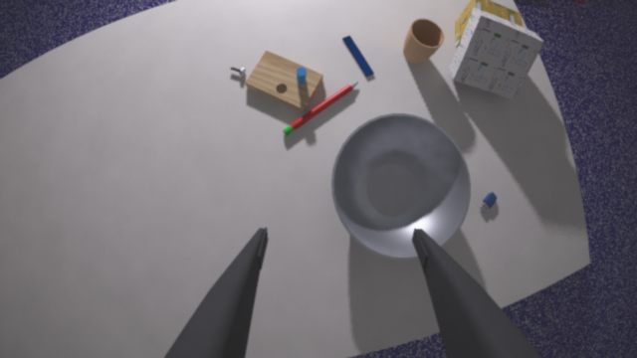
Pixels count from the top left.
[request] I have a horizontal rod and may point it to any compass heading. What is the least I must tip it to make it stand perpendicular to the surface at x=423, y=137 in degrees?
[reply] 29
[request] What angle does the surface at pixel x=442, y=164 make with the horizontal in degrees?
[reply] 56
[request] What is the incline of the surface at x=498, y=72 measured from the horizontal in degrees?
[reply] 58
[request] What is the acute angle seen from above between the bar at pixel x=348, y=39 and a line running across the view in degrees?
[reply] 63
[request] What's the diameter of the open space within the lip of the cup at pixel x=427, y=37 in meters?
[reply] 0.049
